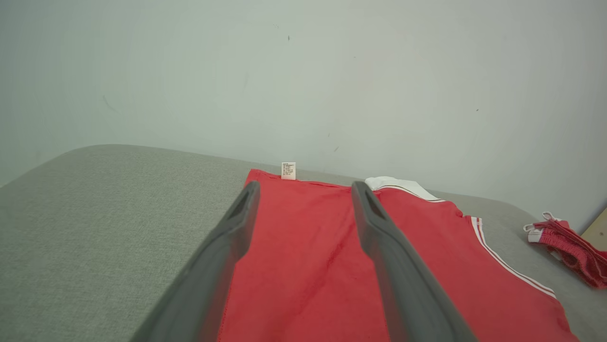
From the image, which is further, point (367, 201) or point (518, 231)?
point (518, 231)

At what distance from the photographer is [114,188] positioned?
0.30m

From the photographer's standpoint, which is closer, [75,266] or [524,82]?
[75,266]

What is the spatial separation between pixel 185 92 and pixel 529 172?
3.587 feet

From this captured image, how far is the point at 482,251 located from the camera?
0.34 meters

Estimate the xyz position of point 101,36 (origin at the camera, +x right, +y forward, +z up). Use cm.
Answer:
(-42.9, 47.3, 27.3)

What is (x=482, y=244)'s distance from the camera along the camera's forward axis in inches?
13.96

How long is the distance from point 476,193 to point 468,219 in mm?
480

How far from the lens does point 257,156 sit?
62.6cm

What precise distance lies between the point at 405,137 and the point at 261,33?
1.501 ft

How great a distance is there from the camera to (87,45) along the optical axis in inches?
18.75

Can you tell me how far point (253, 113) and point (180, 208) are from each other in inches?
13.42

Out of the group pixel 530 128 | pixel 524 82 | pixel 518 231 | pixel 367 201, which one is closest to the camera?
pixel 367 201

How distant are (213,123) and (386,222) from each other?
56.8 centimetres

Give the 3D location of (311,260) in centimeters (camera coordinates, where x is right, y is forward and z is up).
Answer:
(1.1, 25.4, -10.6)

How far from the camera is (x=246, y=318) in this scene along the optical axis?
0.629ft

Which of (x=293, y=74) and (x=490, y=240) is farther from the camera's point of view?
(x=293, y=74)

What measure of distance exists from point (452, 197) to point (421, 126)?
21.4 centimetres

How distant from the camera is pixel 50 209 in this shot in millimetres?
252

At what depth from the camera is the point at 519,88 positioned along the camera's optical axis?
62.4 centimetres

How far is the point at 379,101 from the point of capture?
1.966 feet

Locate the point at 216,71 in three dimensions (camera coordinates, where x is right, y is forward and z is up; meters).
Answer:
(-0.196, 0.527, 0.214)

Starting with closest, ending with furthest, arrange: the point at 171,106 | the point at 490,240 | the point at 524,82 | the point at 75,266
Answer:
the point at 75,266 → the point at 490,240 → the point at 171,106 → the point at 524,82
